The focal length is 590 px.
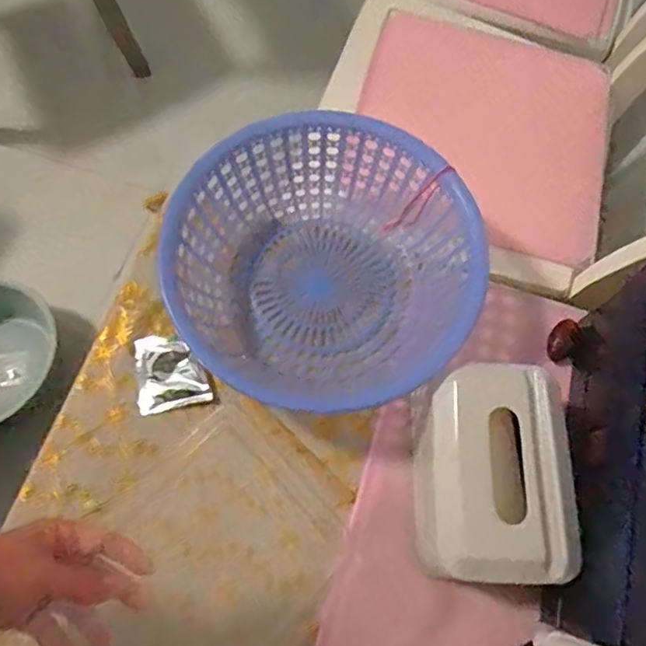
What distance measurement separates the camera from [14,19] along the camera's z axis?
3.637 feet

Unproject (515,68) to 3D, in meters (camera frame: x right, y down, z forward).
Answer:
(0.287, -0.380, 0.835)

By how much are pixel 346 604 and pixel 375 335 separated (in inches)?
9.98

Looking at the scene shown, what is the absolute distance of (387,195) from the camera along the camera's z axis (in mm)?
657

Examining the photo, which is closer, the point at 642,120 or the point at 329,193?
the point at 329,193

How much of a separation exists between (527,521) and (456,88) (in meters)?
0.622

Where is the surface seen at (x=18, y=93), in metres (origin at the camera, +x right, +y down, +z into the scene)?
(-0.670, -0.506, 1.238)

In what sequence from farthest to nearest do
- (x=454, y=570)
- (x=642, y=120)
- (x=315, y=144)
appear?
1. (x=642, y=120)
2. (x=315, y=144)
3. (x=454, y=570)

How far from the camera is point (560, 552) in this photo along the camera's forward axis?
0.493 meters

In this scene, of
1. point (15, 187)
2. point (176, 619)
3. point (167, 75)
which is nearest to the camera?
point (176, 619)

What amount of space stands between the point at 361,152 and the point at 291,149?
0.077 m

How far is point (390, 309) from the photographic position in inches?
25.50

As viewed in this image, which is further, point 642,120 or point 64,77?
point 64,77

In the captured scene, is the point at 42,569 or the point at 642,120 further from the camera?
the point at 642,120

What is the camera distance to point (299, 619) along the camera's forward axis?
0.549m

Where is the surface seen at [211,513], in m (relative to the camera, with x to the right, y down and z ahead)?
(-0.106, 0.176, 0.575)

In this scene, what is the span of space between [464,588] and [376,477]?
0.396 ft

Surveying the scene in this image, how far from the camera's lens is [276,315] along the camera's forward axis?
0.642m

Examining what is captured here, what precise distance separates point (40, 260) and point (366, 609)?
1045 millimetres

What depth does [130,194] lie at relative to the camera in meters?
1.253

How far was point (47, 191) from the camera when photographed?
1197 millimetres

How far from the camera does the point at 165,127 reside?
1.224 meters

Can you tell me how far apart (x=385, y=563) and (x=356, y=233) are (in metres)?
0.344
